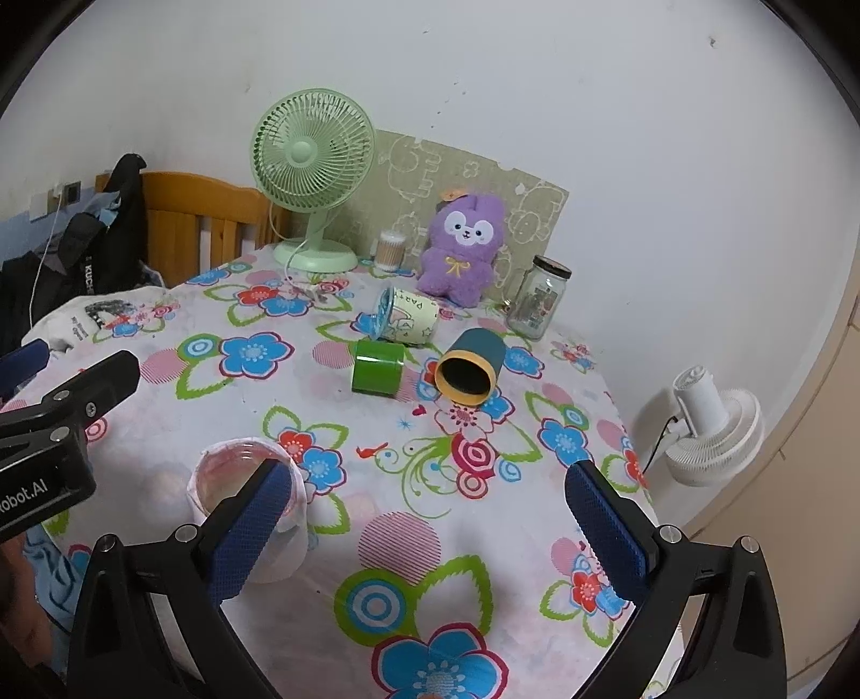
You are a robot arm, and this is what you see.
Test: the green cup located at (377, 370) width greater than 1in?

yes

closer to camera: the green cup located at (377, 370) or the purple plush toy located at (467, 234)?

the green cup

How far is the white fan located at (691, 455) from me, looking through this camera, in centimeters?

55.1cm

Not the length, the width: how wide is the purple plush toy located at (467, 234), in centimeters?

12.6cm

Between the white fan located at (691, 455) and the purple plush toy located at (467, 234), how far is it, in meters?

0.681m

